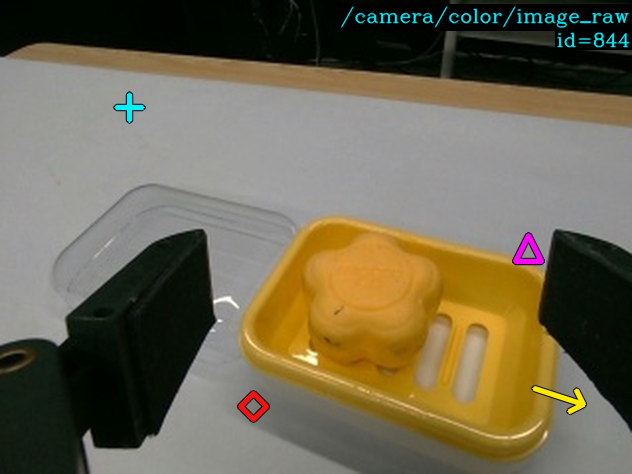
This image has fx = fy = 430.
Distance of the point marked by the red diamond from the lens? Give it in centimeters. 20.0
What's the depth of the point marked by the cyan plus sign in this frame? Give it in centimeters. 42.1
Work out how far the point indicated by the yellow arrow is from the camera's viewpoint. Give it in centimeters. 18.3
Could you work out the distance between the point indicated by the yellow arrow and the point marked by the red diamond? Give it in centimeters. 14.8
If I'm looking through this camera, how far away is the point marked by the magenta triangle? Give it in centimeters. 24.8
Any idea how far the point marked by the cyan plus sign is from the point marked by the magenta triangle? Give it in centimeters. 37.4
